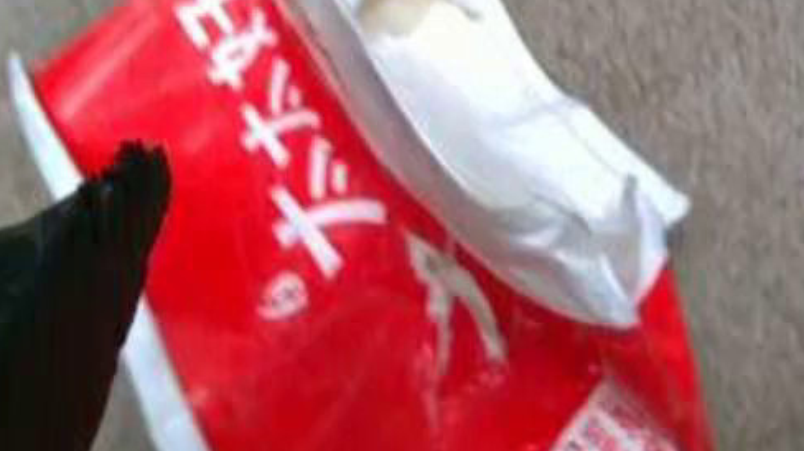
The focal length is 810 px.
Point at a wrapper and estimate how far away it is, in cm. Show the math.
Position in the image: (414, 328)
Endpoints: (145, 419), (682, 195)
Apparent size = √((682 - 145)² + (419 - 195)²) = 582 px
True size ≈ 11.5 cm
Depth = focal length × true size / apparent size = 810 × 11.5 / 582 = 16.0 cm
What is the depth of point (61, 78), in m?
0.188
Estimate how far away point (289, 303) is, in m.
0.161
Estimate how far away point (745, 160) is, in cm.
18.3
